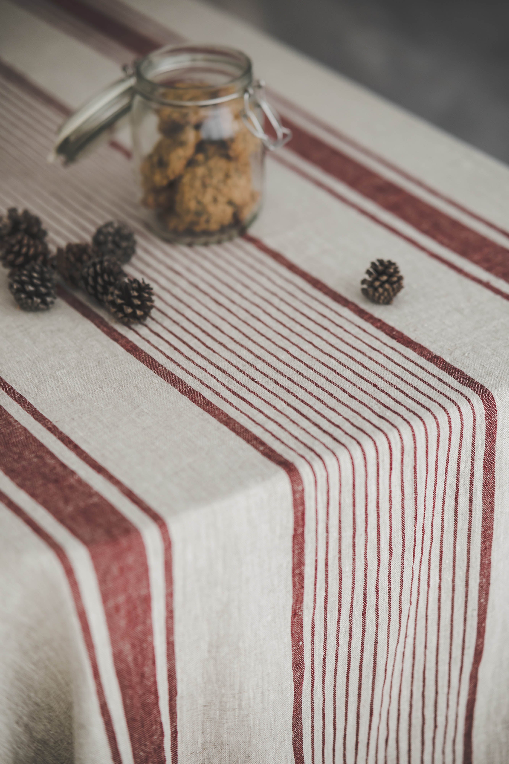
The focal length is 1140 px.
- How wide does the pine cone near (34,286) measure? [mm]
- Probably around 36 mm.
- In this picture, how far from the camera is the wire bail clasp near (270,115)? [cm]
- Roughly 90.8 cm from the viewpoint.
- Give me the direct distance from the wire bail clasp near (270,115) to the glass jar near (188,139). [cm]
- Around 7.8 cm, point to point.
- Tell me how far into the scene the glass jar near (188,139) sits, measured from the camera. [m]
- Somewhere near 0.872 m.
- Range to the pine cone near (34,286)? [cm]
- The camera is 84.6 cm from the pine cone near (34,286).
